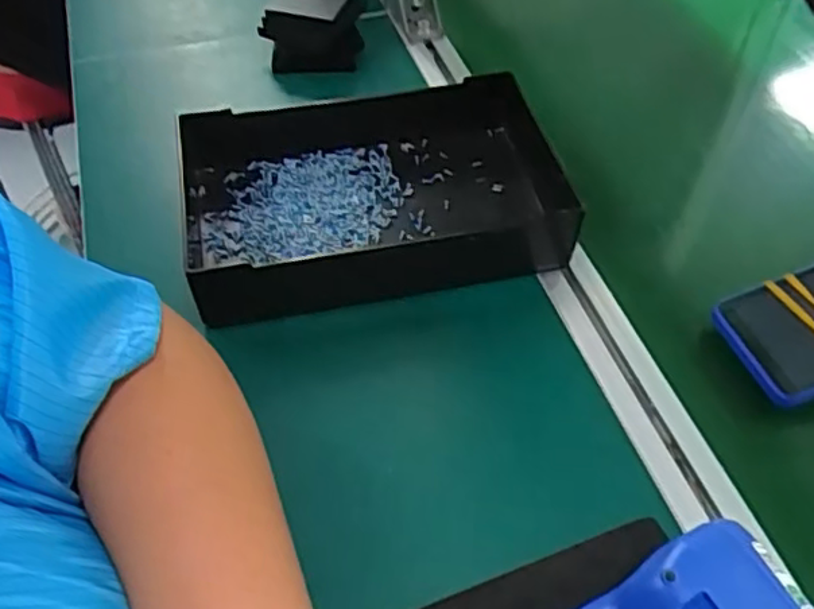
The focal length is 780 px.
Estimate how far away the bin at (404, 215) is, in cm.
54.8
